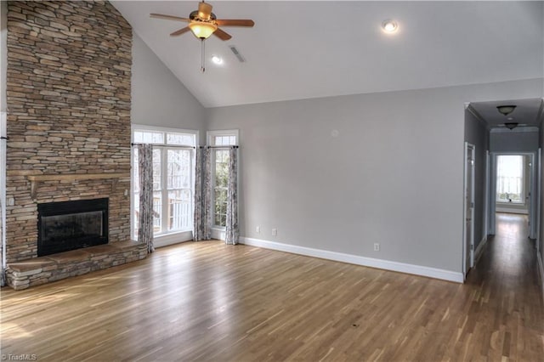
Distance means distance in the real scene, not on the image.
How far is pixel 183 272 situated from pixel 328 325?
2.77m

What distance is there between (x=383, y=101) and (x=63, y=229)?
221 inches

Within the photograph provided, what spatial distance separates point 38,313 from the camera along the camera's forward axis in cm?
425

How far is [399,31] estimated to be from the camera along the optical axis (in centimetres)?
475

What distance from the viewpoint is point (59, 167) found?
578 cm

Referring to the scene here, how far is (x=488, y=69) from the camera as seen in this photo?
16.3ft

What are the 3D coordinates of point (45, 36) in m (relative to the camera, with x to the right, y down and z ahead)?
(-3.42, -2.19, 5.56)

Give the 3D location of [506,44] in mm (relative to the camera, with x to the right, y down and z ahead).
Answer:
(2856, -1664, 4492)

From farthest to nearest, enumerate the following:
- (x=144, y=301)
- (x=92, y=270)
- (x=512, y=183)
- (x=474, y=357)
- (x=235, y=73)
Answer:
(x=512, y=183) > (x=235, y=73) > (x=92, y=270) > (x=144, y=301) > (x=474, y=357)

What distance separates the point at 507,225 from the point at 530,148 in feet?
8.17

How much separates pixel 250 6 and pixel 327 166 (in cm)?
297

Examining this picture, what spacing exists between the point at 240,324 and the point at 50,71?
15.6 feet

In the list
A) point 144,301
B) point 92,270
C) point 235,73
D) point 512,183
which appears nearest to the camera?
point 144,301

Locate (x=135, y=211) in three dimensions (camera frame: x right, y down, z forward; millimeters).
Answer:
(-2617, 579, 7066)

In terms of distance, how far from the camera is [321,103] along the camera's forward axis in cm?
675

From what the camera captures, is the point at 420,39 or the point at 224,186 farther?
the point at 224,186

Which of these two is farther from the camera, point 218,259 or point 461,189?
point 218,259

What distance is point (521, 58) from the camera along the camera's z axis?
15.2 ft

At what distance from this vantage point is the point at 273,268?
20.2 ft

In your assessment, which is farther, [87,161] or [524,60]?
[87,161]

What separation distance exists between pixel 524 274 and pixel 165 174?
6709 mm

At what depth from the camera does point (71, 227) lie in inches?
238

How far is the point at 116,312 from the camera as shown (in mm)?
4277
